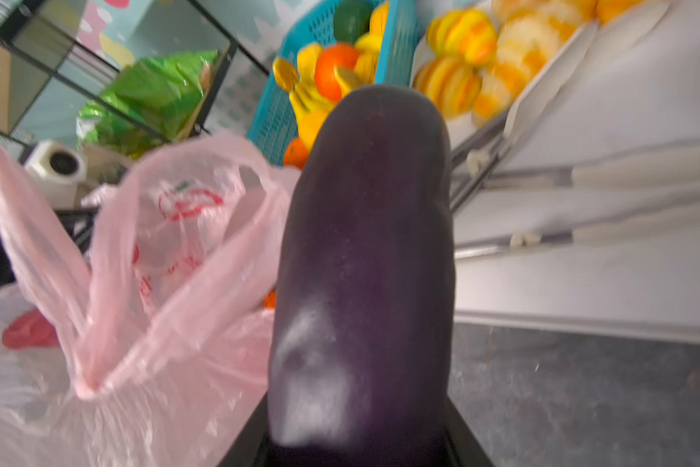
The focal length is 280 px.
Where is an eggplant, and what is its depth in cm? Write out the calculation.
Position in the image: (367, 271)
Edge pixels: (276, 287), (453, 297)
Size in pixels = √((453 − 276)² + (297 − 287)²) = 177 px
Actual size ≈ 4.2 cm
Distance from the camera = focal length × actual size ÷ size in pixels = 280 × 4.2 ÷ 177 = 6.6 cm
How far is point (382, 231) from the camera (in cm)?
6.3
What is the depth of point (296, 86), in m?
0.433
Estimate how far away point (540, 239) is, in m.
0.211
